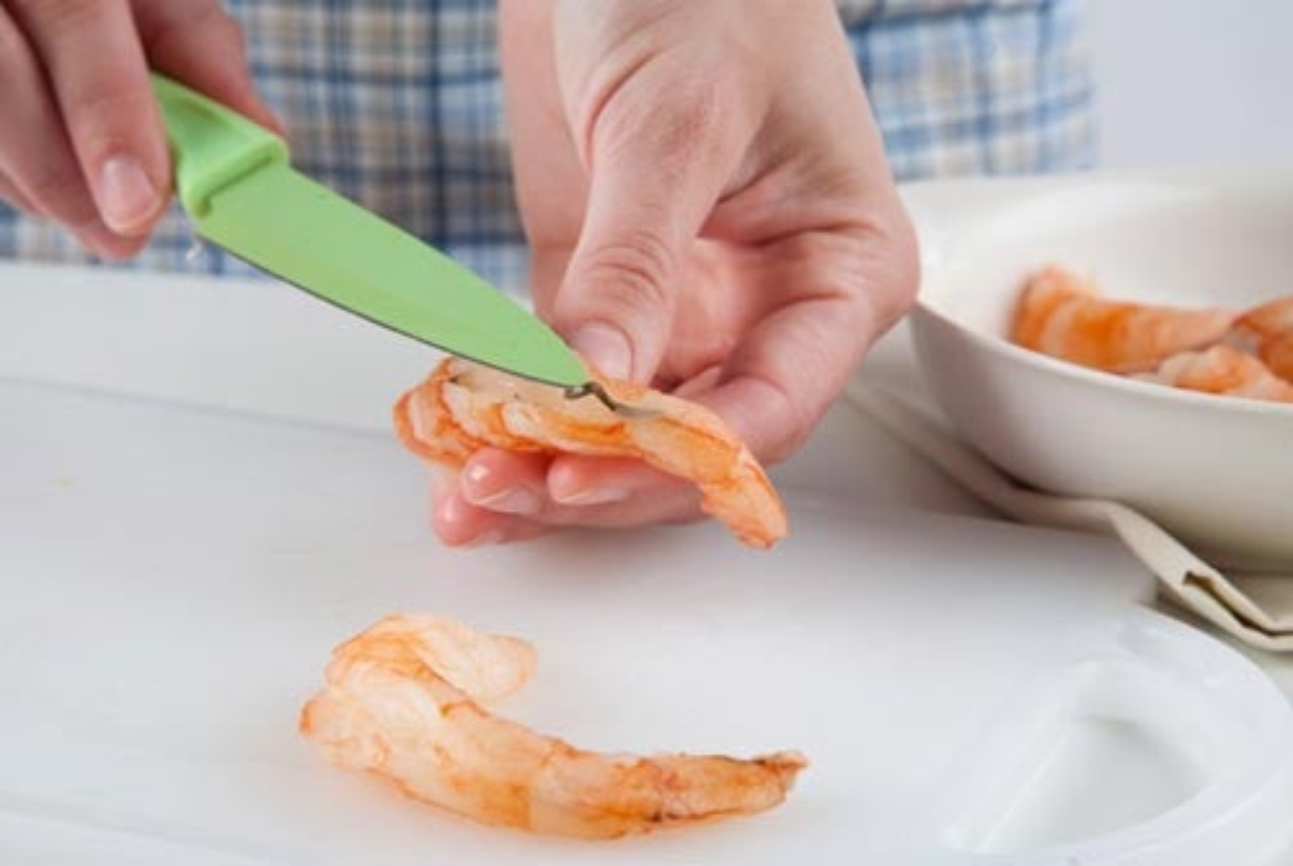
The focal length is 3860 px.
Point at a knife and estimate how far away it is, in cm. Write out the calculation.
Position in the image: (345, 246)
Opposite edges: (153, 91), (598, 396)
Size in the image = sqrt((598 - 153)^2 + (396 - 91)^2) = 539 px
Physical size ≈ 11.7 cm
Depth = focal length * physical size / size in the image = 3860 * 11.7 / 539 = 83.8 cm
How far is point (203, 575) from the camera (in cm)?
84.4
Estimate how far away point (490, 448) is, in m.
0.816
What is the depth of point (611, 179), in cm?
85.2
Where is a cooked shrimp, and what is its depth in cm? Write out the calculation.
Position in the image: (497, 756)
Opposite edges: (327, 683), (777, 802)
Size in the image = sqrt((777 - 327)^2 + (802 - 683)^2) = 465 px
Physical size ≈ 8.9 cm
Depth = focal length * physical size / size in the image = 3860 * 8.9 / 465 = 73.9 cm
